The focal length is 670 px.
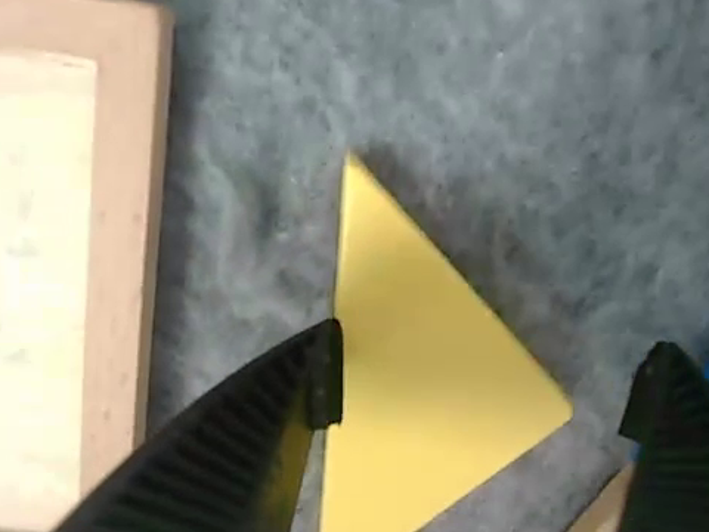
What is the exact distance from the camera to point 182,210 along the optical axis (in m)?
0.126

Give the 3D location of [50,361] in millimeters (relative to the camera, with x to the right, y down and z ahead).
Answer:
(-59, 19, 134)

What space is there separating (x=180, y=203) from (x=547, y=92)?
71mm

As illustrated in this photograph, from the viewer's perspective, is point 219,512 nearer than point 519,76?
Yes

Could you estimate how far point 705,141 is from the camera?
123mm

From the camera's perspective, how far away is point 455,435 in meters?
0.132

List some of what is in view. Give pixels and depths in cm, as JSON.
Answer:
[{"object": "yellow triangle", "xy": [418, 370], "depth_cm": 12.7}]

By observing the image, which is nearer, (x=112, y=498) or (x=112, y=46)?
(x=112, y=498)

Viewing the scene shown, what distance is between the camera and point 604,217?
5.04 inches

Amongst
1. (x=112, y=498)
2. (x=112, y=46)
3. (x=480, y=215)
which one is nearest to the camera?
(x=112, y=498)

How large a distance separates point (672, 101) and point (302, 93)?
68 mm

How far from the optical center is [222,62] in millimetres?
117

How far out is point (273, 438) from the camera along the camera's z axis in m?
0.097

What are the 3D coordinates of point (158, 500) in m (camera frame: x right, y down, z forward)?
(-0.024, 0.028, 0.084)

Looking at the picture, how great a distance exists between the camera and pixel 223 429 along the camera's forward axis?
96 mm

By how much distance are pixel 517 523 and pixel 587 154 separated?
3.27 inches

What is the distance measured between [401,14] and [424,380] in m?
0.067

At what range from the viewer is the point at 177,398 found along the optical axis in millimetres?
140
